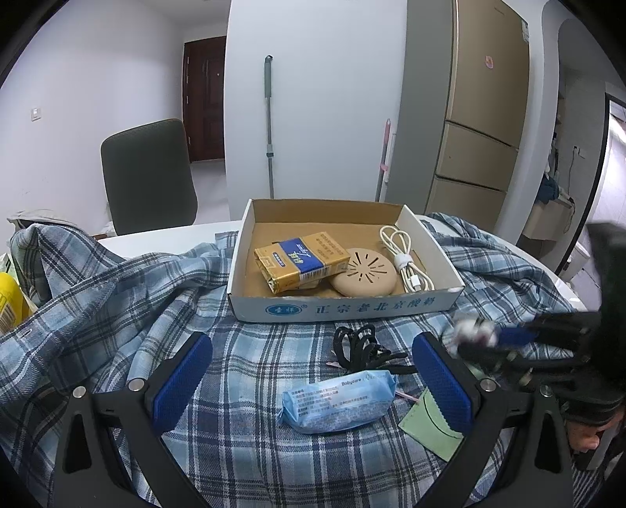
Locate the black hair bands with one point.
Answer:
[360,346]

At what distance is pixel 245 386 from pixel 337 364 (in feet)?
0.26

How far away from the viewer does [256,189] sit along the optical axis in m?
1.30

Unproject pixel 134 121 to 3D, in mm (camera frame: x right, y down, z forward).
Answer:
(-1891, -1512, 1682)

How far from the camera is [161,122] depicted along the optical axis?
626 millimetres

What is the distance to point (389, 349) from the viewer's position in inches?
8.12

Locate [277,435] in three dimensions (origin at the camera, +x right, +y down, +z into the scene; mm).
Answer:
(-25, 122, 138)

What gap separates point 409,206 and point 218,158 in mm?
3375

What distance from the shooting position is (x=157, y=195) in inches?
31.11

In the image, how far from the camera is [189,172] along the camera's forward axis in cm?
89.2

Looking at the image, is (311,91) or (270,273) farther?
(311,91)

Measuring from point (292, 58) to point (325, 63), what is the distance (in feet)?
0.56

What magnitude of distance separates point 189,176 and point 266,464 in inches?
42.05

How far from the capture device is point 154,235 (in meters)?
0.34

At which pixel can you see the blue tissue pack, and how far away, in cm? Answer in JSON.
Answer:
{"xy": [339, 403], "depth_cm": 13.3}

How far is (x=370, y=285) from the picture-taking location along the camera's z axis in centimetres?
24.4

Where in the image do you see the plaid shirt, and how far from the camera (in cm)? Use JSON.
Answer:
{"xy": [117, 305], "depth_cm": 16.4}

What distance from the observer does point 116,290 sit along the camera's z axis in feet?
0.53

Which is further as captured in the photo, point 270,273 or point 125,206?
point 125,206

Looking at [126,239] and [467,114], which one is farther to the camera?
[467,114]
